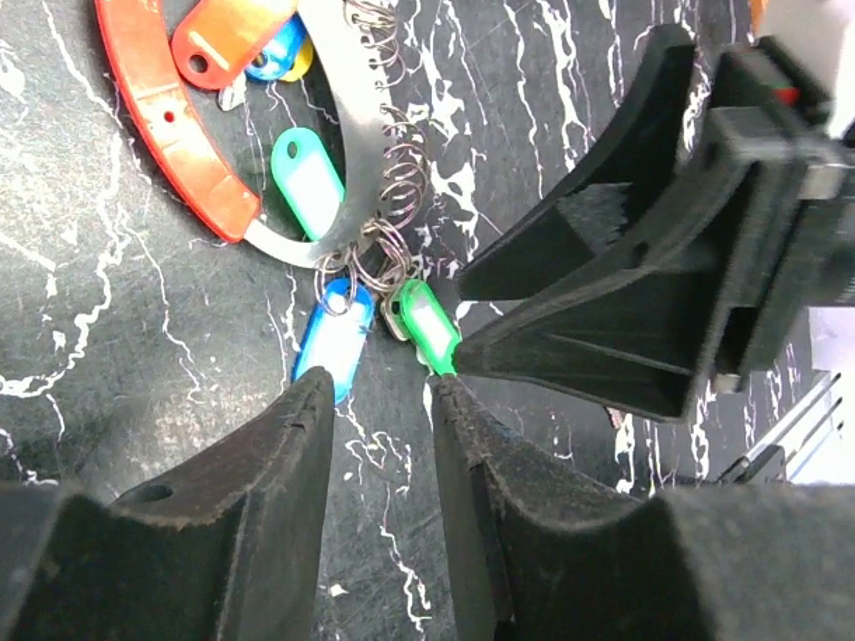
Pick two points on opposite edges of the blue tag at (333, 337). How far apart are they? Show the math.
Real span: about 2.2 cm
Edges: (307, 329), (362, 347)
Span in pixels = sqrt((362 - 307)^2 + (347 - 329)^2) = 58 px
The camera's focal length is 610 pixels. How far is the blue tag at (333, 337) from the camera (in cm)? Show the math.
Depth = focal length * real span / span in pixels = 610 * 2.2 / 58 = 23.1 cm
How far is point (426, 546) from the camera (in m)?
0.26
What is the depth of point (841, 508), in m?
0.03
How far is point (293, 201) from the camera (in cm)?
20.0
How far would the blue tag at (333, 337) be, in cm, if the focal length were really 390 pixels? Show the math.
Depth = focal length * real span / span in pixels = 390 * 2.2 / 58 = 14.8 cm
